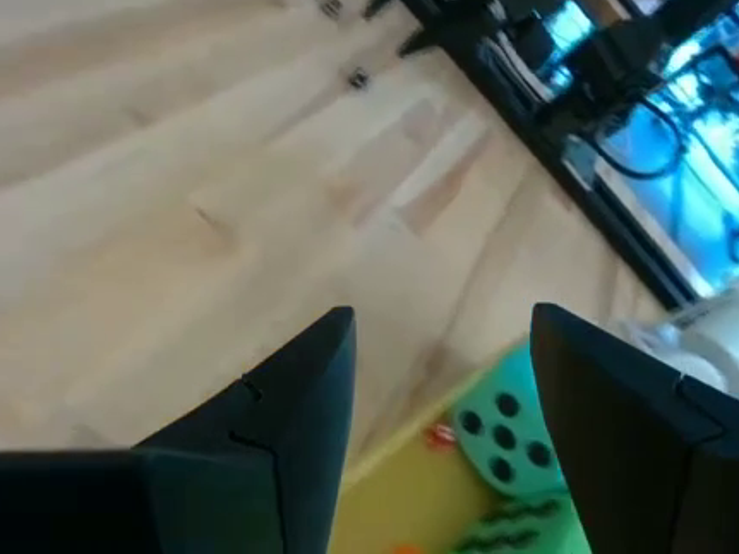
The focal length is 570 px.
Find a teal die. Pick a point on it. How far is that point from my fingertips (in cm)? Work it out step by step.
Where the fingertips would meet: pixel (456, 341), depth ≈ 10.9 cm
Teal die: pixel (499, 426), depth ≈ 33.7 cm
Ahead = object depth − fingertip depth = 33.7 − 10.9 = 22.8 cm
Right of the fingertips ≈ 4.8 cm
Down from the fingertips ≈ 8.9 cm
Total distance = √(ahead² + right² + down²) = √(22.8² + 4.8² + 8.9²) = 24.9 cm
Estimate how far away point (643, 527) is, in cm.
6.9
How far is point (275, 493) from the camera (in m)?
0.060
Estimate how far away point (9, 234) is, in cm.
25.5
